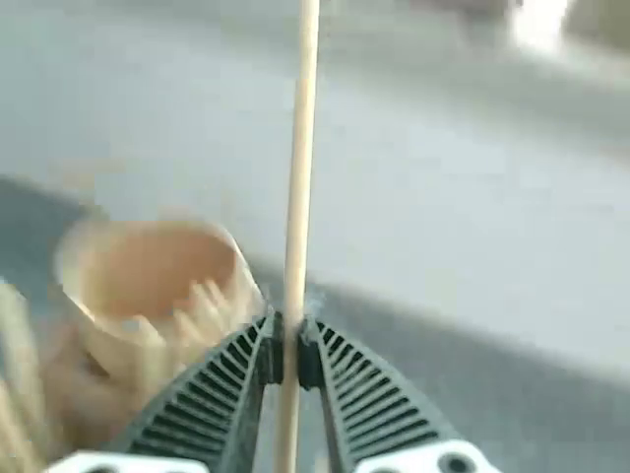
The image puts the surface at (556, 86) at a depth of 37.3 cm.
In camera coordinates, the surface at (524, 94) has a depth of 38.3 cm.
The image puts the surface at (144, 189) at a depth of 54.1 cm.
Comparing the surface at (57, 63) with the surface at (561, 449), the object at greater depth is the surface at (57, 63).
Of the surface at (569, 106) and the surface at (35, 124), the camera is farther from the surface at (35, 124).
The surface at (57, 63) and the surface at (569, 106) are 51.3 cm apart.
